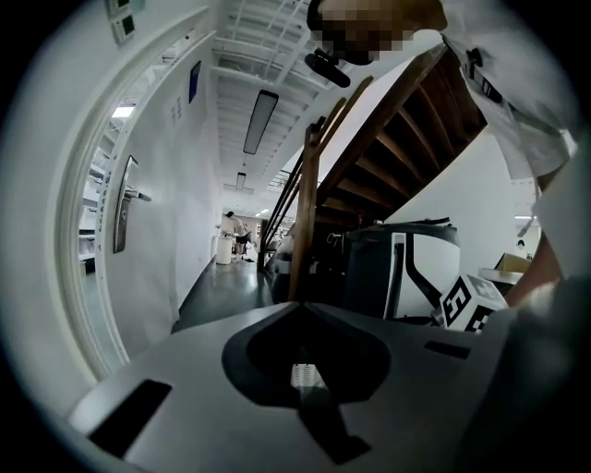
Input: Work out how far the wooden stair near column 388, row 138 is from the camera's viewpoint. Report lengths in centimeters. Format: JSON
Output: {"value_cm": 93.5}
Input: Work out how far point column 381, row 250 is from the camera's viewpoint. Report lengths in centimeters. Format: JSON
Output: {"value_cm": 69.7}
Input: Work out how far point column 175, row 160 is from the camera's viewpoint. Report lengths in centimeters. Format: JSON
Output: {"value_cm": 71.1}
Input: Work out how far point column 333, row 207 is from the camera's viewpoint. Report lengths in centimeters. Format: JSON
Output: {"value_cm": 152.3}
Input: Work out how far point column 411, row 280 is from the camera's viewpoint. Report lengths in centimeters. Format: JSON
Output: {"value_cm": 55.6}
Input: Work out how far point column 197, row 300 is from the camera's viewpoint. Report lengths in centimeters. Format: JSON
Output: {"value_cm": 143.6}
